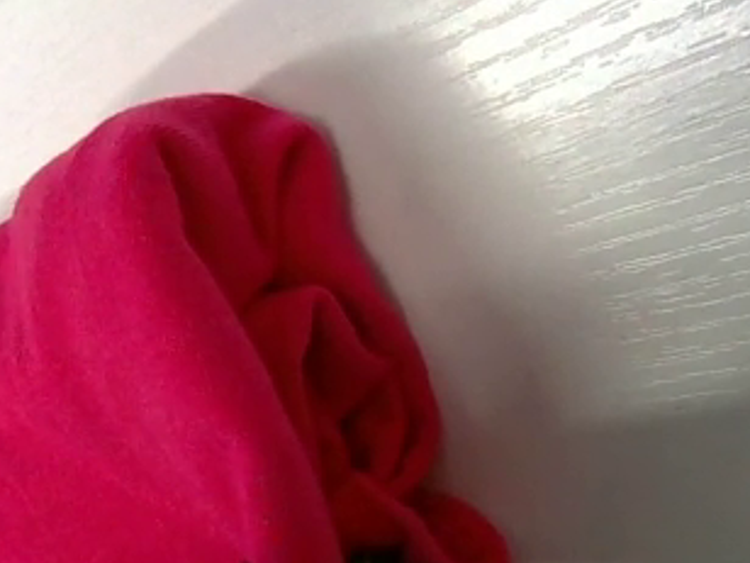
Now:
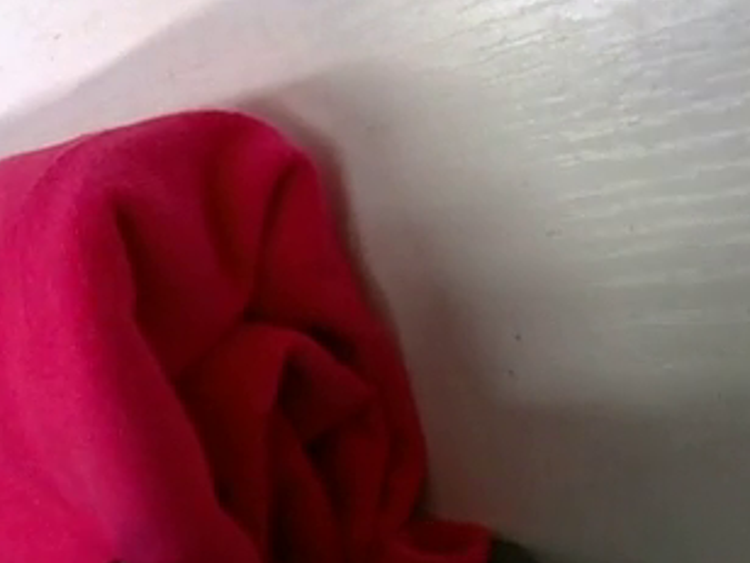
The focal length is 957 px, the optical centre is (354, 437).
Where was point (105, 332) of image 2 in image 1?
moved
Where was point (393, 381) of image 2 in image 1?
moved
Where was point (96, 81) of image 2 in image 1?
hidden
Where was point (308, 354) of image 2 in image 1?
moved
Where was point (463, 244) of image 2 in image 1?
moved
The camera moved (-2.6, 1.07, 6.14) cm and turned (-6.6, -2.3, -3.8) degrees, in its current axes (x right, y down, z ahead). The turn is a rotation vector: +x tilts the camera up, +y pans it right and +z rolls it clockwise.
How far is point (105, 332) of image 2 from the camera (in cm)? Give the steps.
Match in image 1: it moved, so can't triangulate
Estimated depth ~ 11.0 cm
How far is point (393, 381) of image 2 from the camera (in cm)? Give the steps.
Match in image 1: it moved, so can't triangulate
Estimated depth ~ 13.5 cm
